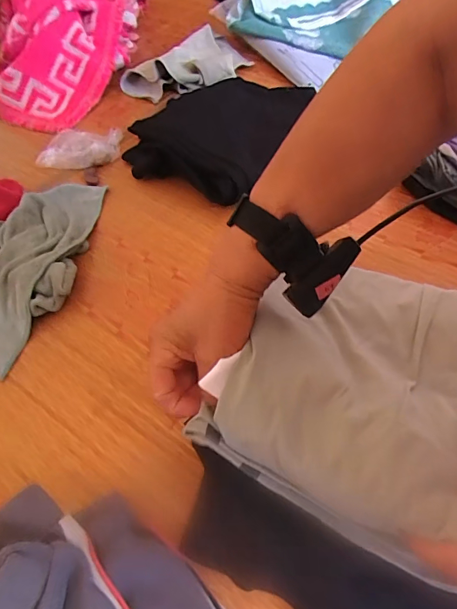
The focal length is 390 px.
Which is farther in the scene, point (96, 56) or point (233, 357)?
point (96, 56)

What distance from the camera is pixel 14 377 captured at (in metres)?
0.422

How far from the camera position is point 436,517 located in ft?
0.852

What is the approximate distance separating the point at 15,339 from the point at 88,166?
1.086ft

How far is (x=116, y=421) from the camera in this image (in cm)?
39.1

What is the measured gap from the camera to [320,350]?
326 mm

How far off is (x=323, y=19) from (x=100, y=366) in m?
0.807

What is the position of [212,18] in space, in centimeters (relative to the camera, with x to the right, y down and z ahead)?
(-3.8, -67.4, 91.4)

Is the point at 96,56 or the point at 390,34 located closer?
the point at 390,34

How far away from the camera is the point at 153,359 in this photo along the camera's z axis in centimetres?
29.6

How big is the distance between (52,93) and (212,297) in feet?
2.318

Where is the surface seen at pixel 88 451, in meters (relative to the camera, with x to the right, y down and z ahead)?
(-0.135, 0.142, 0.375)

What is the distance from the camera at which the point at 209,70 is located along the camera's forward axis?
0.758 m

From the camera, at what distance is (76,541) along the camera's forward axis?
0.894 feet

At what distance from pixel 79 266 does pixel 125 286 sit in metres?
0.077

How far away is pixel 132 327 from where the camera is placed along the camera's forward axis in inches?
17.95

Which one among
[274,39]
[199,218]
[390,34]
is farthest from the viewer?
[274,39]

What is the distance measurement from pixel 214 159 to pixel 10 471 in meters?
0.480

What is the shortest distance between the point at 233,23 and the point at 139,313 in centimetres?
72.8

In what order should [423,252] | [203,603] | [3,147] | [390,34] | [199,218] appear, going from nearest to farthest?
[390,34], [203,603], [423,252], [199,218], [3,147]

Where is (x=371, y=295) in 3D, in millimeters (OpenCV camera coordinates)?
(141, -9, 383)

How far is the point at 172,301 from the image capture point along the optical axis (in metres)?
0.473

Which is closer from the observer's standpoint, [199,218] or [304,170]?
[304,170]
